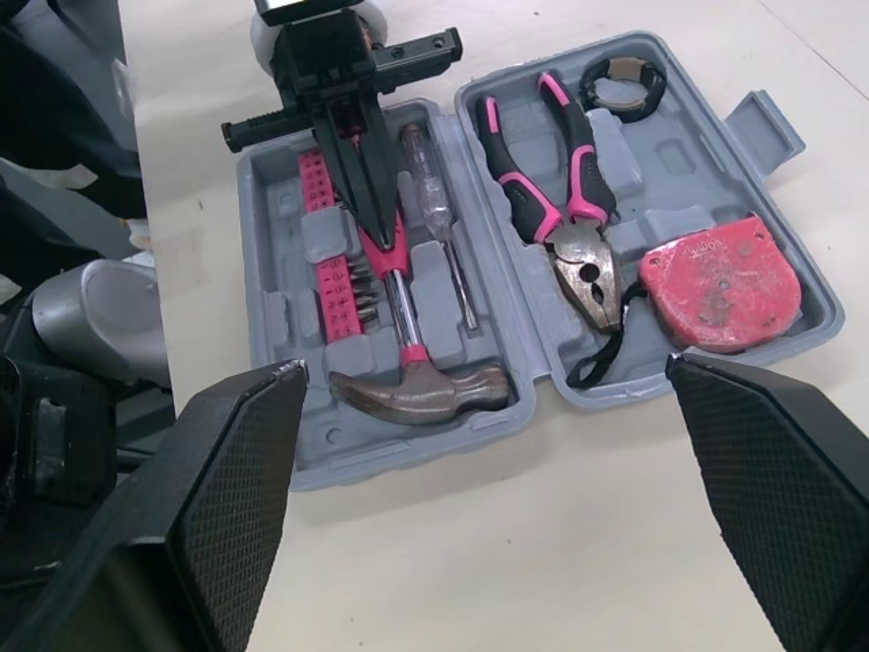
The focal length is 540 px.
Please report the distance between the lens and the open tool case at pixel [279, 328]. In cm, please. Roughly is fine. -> 26 cm
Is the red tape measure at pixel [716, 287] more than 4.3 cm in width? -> yes
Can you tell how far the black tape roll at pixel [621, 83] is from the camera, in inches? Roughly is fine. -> 12 in
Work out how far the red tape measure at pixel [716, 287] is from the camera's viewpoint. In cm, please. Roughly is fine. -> 23 cm
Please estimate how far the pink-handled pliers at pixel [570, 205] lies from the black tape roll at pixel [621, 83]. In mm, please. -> 100 mm
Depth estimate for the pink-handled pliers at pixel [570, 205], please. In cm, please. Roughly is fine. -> 26 cm
